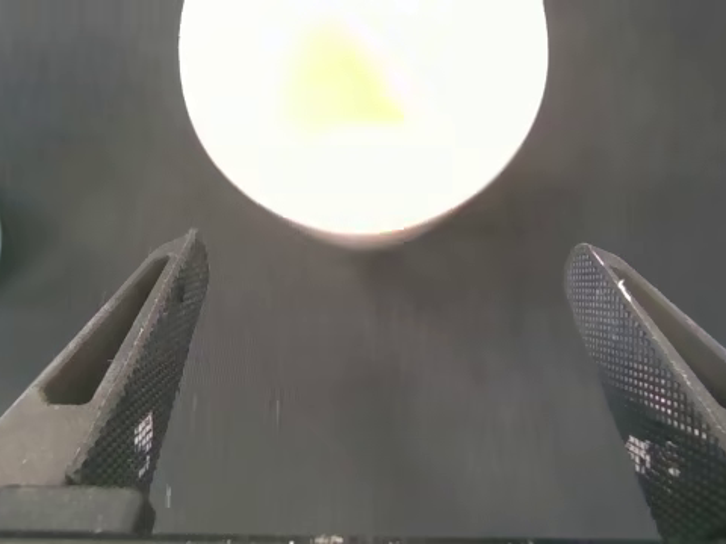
| the spot at pixel [704, 156] / the spot at pixel [580, 361] distance (centimeters) | 9.9 |
| measured depth of the spot at pixel [704, 156] (centimeters) | 20.2 |
| sensor-to-spot at pixel [185, 476] distance (centimeters) | 19.6 |
| distance from camera to the spot at pixel [519, 151] (centimeters) | 20.5 |
| depth to the spot at pixel [555, 50] (centimeters) | 20.9 |
